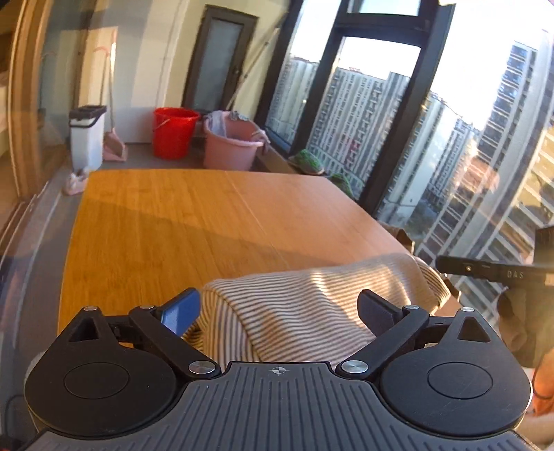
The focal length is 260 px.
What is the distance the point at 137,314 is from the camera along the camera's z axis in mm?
84

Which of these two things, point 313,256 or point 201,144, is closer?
point 313,256

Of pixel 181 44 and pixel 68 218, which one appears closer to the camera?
pixel 68 218

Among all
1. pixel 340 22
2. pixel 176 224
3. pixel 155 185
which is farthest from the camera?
pixel 340 22

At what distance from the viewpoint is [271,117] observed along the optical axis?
200.6 centimetres

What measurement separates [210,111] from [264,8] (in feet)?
3.140

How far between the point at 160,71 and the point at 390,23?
151.5 cm

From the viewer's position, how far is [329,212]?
0.441m

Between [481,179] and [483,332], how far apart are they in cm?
97.5

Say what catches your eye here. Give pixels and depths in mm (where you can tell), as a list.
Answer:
- red bucket [175,132]: 1513 mm
- wooden table [194,222]: 312 mm
- white bin [87,137]: 1063 mm
- pink tub [234,144]: 1480 mm
- striped garment [312,309]

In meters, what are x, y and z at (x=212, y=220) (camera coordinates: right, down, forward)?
(-0.083, -0.011, 0.327)

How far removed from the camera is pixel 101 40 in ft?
3.554

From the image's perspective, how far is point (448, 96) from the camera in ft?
2.496

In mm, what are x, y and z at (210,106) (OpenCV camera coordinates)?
(-523, -966, 1850)

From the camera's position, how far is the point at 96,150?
3.971 feet

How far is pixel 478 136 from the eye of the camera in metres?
0.700

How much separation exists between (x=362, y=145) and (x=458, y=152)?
1.655 feet

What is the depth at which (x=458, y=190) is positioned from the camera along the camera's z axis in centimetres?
81.6
